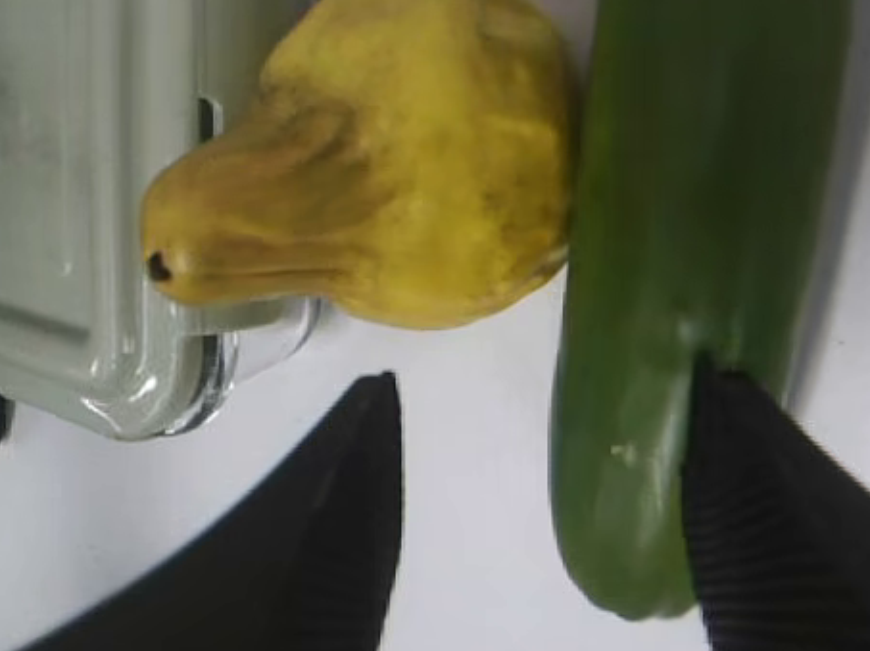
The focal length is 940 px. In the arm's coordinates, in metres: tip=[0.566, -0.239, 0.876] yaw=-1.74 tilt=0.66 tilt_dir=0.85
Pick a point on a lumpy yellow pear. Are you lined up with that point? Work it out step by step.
Lumpy yellow pear: pixel (390, 175)
Going straight down, the gripper lands at: (677, 358)
Offset right in the picture ≈ -0.046 m
Offset up in the picture ≈ 0.030 m
Picture right, in the arm's axes = (cos(yaw), sin(yaw)) = (cos(-1.74), sin(-1.74)) = (-0.168, -0.986)
Picture up, in the arm's axes = (-sin(yaw), cos(yaw)) = (0.986, -0.168)
Move = offset right × picture right + offset up × picture up = -0.046 × (-0.168, -0.986) + 0.030 × (0.986, -0.168) = (0.037, 0.040) m
New position = tip + move = (0.566, -0.239) + (0.037, 0.040) = (0.603, -0.199) m
Length of the move = √(0.037² + 0.040²) = 0.054 m
Lined up (within 0.02 m)? 0.054 ≥ 0.02, so no
